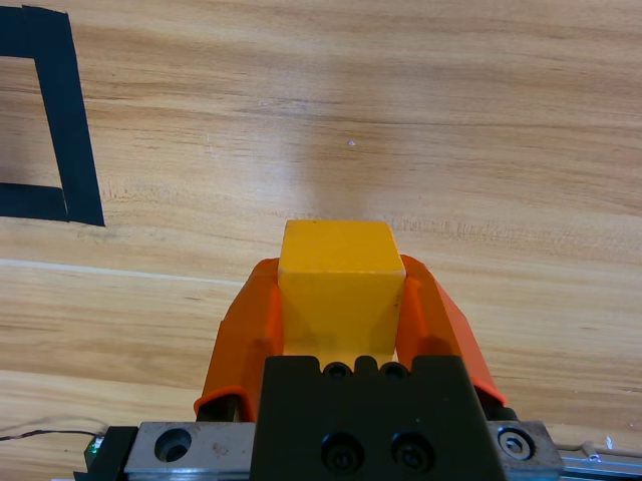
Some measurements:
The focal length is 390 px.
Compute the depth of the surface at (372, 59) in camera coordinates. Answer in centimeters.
17.3 centimeters.
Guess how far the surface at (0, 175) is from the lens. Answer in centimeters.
20.6 centimeters.
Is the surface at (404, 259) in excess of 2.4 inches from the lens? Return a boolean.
True
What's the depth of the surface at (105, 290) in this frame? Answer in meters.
0.236 meters.
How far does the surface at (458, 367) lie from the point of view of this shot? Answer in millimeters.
81 millimeters.
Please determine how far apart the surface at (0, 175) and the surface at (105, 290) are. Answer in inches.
3.2 inches.
